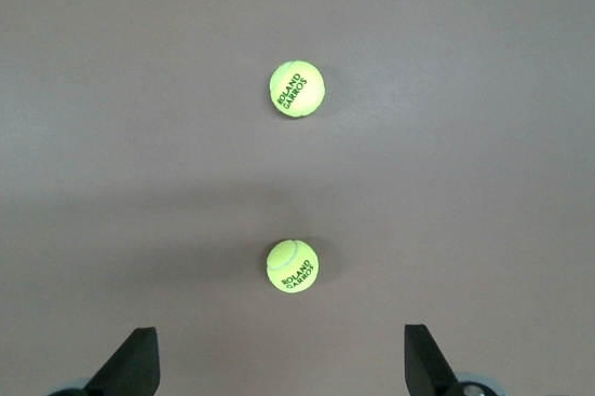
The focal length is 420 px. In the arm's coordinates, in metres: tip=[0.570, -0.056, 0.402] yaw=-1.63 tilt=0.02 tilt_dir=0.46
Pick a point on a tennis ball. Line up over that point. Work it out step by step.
Tennis ball: at (291, 262)
Going straight down, the gripper lands at: (302, 196)
Gap right in the image ≈ -0.014 m
Gap up in the image ≈ -0.074 m
Image right, in the arm's axes = (cos(yaw), sin(yaw)) = (cos(-1.63), sin(-1.63)) = (-0.059, -0.998)
Image up, in the arm's axes = (-sin(yaw), cos(yaw)) = (0.998, -0.059)
Move = gap right × image right + gap up × image up = -0.014 × (-0.059, -0.998) + (-0.074) × (0.998, -0.059) = (-0.073, 0.018) m
Target = tip + move = (0.570, -0.056) + (-0.073, 0.018) = (0.497, -0.038) m
Length of the move = √((-0.073)² + 0.018²) = 0.075 m
Already lined up (within 0.02 m)? 0.075 ≥ 0.02, so no
